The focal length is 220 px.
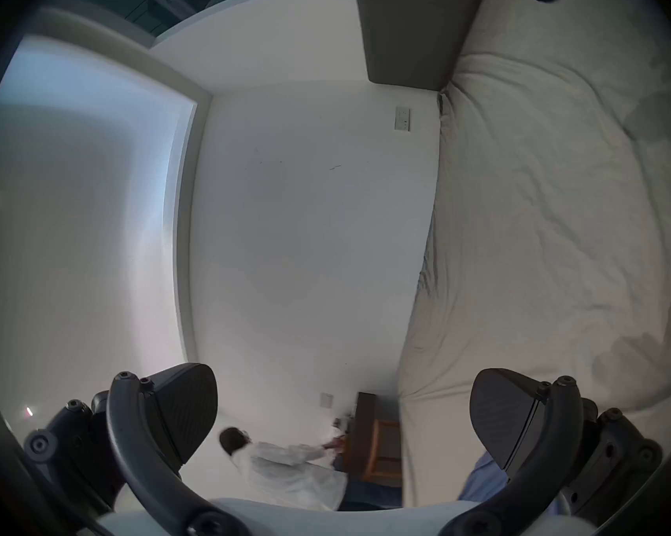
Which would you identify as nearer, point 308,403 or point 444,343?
point 444,343

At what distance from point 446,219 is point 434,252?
0.695 feet

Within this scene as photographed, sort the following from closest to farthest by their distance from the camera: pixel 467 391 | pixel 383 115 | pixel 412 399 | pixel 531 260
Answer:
1. pixel 531 260
2. pixel 467 391
3. pixel 412 399
4. pixel 383 115

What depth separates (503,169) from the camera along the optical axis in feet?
1.537

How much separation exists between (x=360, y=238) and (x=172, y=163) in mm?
1714

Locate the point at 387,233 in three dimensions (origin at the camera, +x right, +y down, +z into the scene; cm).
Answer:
(32.6, -21.7, 136.5)

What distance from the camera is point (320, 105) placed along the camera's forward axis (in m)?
1.269

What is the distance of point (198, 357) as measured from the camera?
1.963m

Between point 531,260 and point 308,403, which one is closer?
point 531,260

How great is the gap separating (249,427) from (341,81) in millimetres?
3323

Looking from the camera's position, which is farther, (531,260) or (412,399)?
(412,399)

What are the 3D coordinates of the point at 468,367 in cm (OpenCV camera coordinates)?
(38.3, 29.7, 54.0)

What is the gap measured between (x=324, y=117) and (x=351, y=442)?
2.147 metres

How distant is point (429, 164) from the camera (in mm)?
1224

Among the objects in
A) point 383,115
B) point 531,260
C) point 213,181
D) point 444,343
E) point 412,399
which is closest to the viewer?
point 531,260

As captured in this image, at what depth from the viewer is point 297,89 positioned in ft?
4.154

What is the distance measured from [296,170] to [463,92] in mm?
1111

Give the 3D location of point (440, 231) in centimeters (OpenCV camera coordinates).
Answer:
(54.4, -18.6, 106.8)

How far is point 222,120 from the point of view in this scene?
4.670 feet

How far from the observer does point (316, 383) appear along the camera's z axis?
5.593 feet

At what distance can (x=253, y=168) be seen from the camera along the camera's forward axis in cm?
145.3

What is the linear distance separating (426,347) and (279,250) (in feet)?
3.659

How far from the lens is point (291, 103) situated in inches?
51.13
